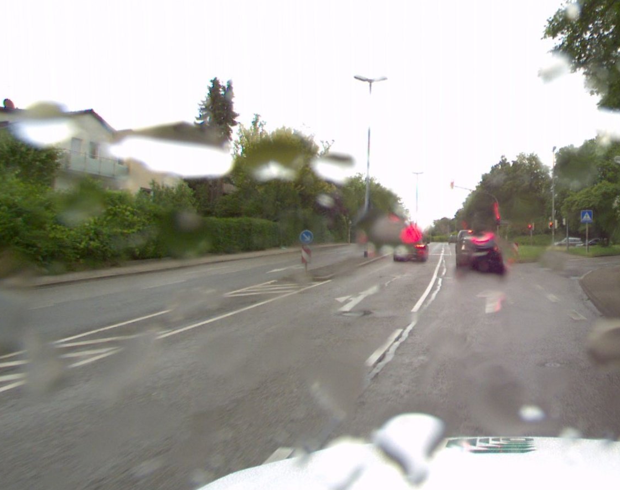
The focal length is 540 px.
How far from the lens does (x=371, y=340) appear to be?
8042 mm

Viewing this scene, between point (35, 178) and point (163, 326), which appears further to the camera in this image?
point (35, 178)

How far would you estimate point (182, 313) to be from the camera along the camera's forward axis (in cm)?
1178

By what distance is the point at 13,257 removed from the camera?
2104cm

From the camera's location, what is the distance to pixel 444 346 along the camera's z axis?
7.42 m

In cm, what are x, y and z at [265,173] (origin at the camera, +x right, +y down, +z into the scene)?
(-306, -607, 4920)

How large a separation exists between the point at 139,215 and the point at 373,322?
19.6 metres

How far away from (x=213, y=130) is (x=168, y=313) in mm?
42268

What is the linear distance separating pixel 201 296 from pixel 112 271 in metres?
10.6

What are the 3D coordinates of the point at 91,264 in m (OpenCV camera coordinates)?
(-7.70, 0.73, 24.20)

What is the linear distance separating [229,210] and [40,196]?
23716mm

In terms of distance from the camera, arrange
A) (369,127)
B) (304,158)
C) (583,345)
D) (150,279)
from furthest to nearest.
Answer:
(304,158), (369,127), (150,279), (583,345)

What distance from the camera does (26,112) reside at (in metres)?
43.2

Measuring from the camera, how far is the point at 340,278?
1920cm

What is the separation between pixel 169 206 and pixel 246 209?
1319 centimetres

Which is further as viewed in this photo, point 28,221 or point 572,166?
point 572,166

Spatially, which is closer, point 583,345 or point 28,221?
point 583,345

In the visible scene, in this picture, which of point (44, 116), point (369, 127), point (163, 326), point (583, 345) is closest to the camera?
point (583, 345)

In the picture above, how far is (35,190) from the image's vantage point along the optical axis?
22.8m

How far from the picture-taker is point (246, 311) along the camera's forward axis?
1177 centimetres

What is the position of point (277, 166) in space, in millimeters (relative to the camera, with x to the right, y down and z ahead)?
(-2181, -6563, 48773)

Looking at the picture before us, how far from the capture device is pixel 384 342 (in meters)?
7.92

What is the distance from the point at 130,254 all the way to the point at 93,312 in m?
14.6
